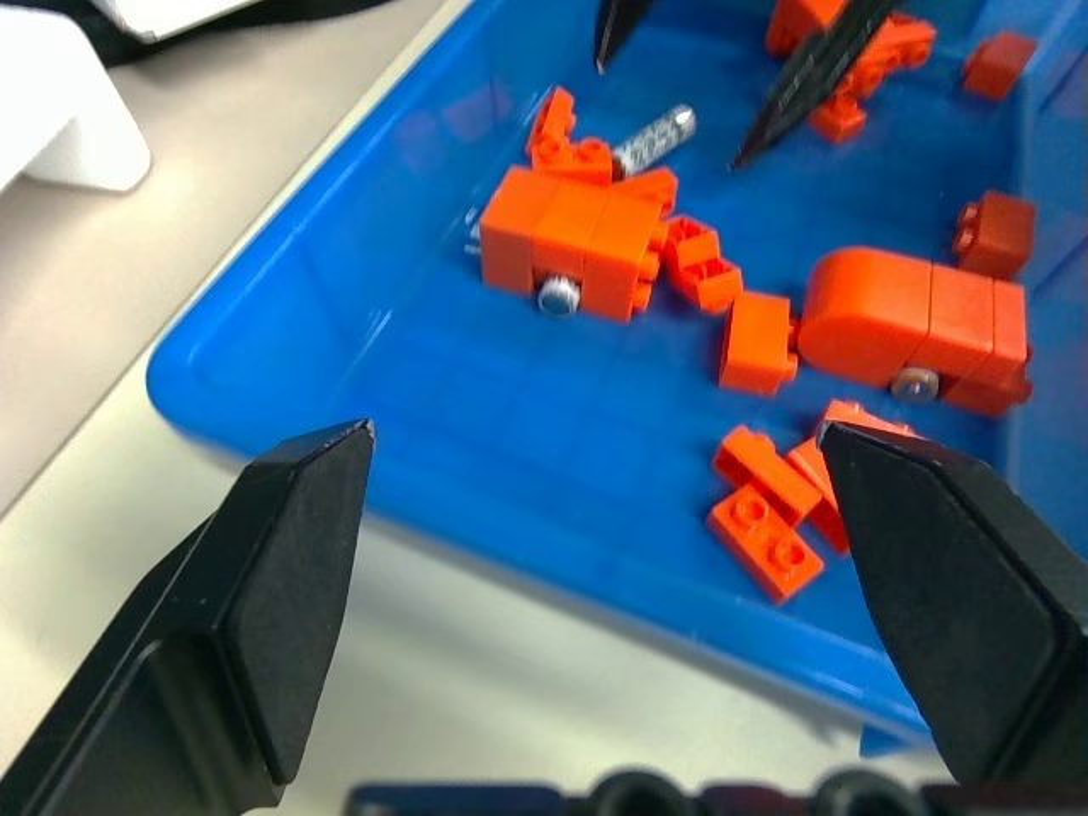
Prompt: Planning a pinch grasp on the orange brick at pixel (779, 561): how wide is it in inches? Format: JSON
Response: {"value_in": 0.6}

